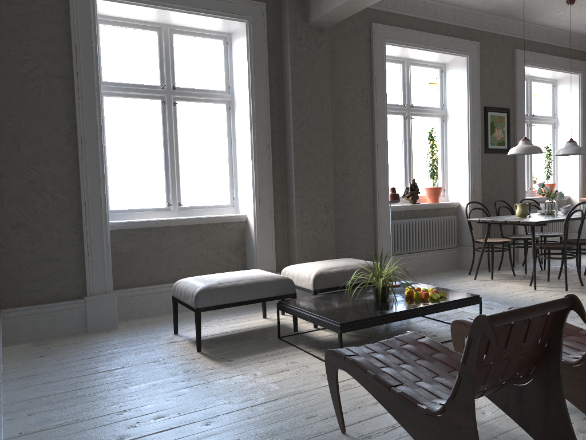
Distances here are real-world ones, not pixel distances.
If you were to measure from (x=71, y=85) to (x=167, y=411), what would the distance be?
2.83 meters

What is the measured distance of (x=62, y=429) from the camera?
97.9 inches

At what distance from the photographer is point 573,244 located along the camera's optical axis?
5.49 meters

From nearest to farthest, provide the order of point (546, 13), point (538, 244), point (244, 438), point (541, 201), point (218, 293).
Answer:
1. point (244, 438)
2. point (218, 293)
3. point (538, 244)
4. point (546, 13)
5. point (541, 201)

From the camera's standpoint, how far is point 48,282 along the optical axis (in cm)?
409

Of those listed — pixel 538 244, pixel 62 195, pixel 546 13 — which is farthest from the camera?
pixel 546 13

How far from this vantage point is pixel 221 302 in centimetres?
370

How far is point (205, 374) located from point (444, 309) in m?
1.71

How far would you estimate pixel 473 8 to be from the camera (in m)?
6.27

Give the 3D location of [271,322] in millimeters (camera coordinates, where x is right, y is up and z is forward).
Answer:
(-373, -885, 4365)

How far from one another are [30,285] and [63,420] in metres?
1.82

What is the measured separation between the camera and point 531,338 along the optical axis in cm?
189

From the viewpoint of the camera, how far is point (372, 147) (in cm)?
578

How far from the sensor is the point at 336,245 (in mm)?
5554

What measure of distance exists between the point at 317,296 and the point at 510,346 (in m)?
2.27

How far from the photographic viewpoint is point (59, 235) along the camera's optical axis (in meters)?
4.11

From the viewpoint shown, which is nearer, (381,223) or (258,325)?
(258,325)

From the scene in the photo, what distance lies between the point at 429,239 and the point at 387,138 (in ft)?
4.82

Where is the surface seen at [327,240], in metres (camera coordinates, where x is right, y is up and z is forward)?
(0.13, -0.21, 5.25)

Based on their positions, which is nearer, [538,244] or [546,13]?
[538,244]

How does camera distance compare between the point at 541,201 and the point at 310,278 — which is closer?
the point at 310,278

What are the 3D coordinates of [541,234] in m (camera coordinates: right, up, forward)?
(3.03, -0.19, 6.78)

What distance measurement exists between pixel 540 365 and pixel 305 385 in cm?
138
